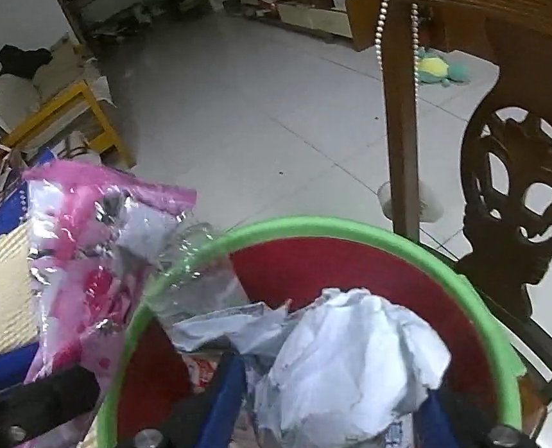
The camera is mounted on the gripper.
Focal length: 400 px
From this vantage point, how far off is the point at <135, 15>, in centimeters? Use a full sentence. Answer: In this image, the depth of the point at <135, 15> is roughly 496.2 cm.
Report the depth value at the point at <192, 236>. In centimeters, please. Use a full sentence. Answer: The camera is separated from the point at <192, 236> by 21.1 cm.
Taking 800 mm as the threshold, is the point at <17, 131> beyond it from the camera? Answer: yes
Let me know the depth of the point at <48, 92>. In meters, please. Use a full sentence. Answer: The camera is separated from the point at <48, 92> by 2.784 m.
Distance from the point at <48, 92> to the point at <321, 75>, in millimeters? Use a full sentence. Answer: A string stretched from the point at <321, 75> to the point at <48, 92> would measure 2259 mm.
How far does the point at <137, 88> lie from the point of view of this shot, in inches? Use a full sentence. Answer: From the viewpoint of this photo, the point at <137, 88> is 124.1 in away.
